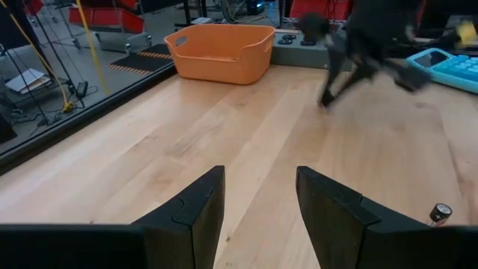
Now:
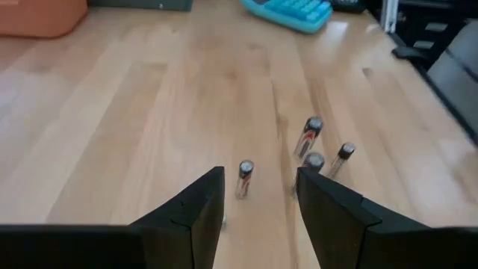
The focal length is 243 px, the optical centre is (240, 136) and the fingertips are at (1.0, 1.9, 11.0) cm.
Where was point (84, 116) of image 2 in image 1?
[269, 142]
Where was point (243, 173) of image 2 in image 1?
[439, 216]
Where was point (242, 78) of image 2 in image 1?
[410, 133]
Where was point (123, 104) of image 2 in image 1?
[299, 139]
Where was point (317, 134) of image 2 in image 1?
out of view
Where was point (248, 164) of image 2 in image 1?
[445, 207]
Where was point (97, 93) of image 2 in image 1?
[278, 126]
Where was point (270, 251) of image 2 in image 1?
out of view
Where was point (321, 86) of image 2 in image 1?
out of view
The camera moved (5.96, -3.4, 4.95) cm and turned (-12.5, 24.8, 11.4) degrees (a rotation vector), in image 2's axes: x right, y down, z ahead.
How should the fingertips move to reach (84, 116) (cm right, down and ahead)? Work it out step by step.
Same point in image 1: (269, 142)
Lens distortion: small
Without the rotation = (269, 142) rotated by (12.5, -24.8, -11.4) degrees = (156, 92)
Parallax in x = 156 - 84 = 72 px
Pixels from centre = 156 - 240 = -84 px
Depth = (focal length * move right - pixels from centre * move ahead) / parallax = (243 * 5.96 - (-84) * 4.95) / 72 = (1448.28 - (-415.8)) / 72 = 1864.08 / 72 = 25.9 cm
Right of the camera: about -16.9 cm
Down from the camera: about -2.2 cm
Offset = (right, down, depth) - fingertips = (-16.9, -2.2, 25.9) - (1.0, 1.9, 11.0) = (-17.9, -4.1, 14.9) cm
Between the fingers? no
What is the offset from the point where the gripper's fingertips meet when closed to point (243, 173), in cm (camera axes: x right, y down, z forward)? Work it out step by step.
Same point in image 1: (439, 216)
Lens distortion: small
Without the rotation = (439, 216) rotated by (12.5, -24.8, -11.4) degrees = (304, 128)
Parallax in x = 304 - 243 = 61 px
Pixels from centre = 304 - 240 = 64 px
Depth = (focal length * move right - pixels from centre * move ahead) / parallax = (243 * 5.96 - 64 * 4.95) / 61 = (1448.28 - 316.8) / 61 = 1131.48 / 61 = 18.5 cm
Right of the camera = (x - centre x) * depth / focal length = (243 - 240) * 18.5 / 243 = 0.2 cm
Down from the camera = (y - centre y) * depth / focal length = (173 - 136) * 18.5 / 243 = 2.8 cm
Offset = (right, down, depth) - fingertips = (0.2, 2.8, 18.5) - (1.0, 1.9, 11.0) = (-0.8, 0.9, 7.5) cm
Between the fingers? no
